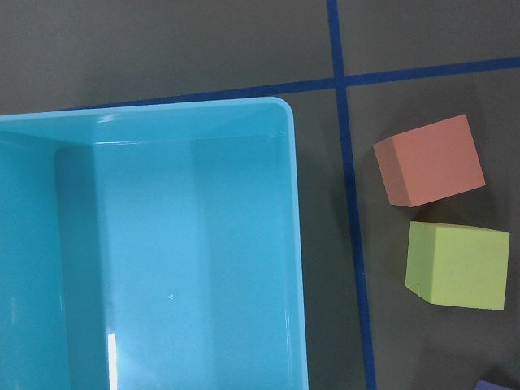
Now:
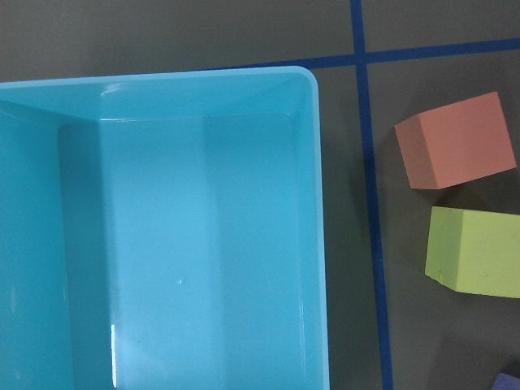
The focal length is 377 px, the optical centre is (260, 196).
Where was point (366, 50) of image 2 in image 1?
[346, 74]
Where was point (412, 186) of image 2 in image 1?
[391, 202]
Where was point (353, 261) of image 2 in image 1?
[336, 274]
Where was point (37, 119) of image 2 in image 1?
[35, 144]
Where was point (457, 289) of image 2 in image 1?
[431, 301]
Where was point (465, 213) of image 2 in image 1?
[438, 228]
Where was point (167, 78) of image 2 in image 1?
[154, 109]
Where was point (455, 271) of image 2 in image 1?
[430, 284]
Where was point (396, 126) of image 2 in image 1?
[375, 146]
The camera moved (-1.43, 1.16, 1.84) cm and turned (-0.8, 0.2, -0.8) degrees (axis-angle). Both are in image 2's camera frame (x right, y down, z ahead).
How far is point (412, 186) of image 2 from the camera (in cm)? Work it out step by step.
Same point in image 1: (391, 202)
Lens distortion: small
Corrected for the turn = (391, 202) rotated by (0.8, -0.2, 0.8) degrees = (389, 199)
Disparity in x = 389 - 412 = -23 px
Pixels from centre = 389 - 260 = 129 px
Depth = (focal length · move right - pixels from centre · move ahead) / disparity = (377 · (-1.43) - 129 · 1.84) / (-23) = (-539.11 - 237.36) / (-23) = -776.47 / (-23) = 33.8 cm
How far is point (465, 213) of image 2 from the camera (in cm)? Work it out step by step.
Same point in image 1: (438, 228)
Lens distortion: small
Corrected for the turn = (438, 228) rotated by (0.8, -0.2, 0.8) degrees = (436, 225)
Disparity in x = 436 - 465 = -29 px
Pixels from centre = 436 - 260 = 176 px
Depth = (focal length · move right - pixels from centre · move ahead) / disparity = (377 · (-1.43) - 176 · 1.84) / (-29) = (-539.11 - 323.84) / (-29) = -862.95 / (-29) = 29.8 cm
